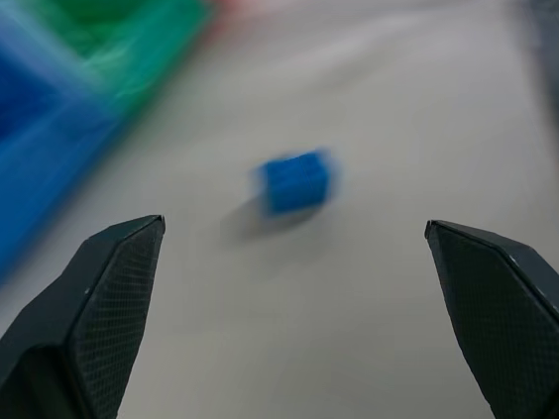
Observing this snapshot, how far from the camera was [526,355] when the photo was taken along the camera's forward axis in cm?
6.5

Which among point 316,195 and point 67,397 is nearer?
point 67,397

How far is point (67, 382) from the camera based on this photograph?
0.057 meters

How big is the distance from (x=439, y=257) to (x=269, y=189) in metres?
0.094

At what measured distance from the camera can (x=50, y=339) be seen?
0.054 m

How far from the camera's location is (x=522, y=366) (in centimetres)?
6.6

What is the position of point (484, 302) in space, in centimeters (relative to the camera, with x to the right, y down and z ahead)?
(4.0, 1.8, 7.6)

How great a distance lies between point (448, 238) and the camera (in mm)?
92

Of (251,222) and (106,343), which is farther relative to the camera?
(251,222)

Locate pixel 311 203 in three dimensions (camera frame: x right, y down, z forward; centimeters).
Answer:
(1.5, -0.3, 18.8)

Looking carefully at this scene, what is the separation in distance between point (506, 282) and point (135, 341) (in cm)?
7.2

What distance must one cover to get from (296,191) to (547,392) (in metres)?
0.127

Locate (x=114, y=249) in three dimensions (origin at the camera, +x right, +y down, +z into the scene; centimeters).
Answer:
(-3.0, 0.7, 7.1)

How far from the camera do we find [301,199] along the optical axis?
0.183m

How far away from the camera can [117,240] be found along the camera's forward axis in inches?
2.91

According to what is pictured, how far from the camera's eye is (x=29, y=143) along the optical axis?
0.536 feet

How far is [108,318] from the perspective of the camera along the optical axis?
66 millimetres

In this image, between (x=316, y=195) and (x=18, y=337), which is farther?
(x=316, y=195)

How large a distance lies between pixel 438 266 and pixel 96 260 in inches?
3.06

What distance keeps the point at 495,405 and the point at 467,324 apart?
16 mm

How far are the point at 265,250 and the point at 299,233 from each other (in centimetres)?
1.8
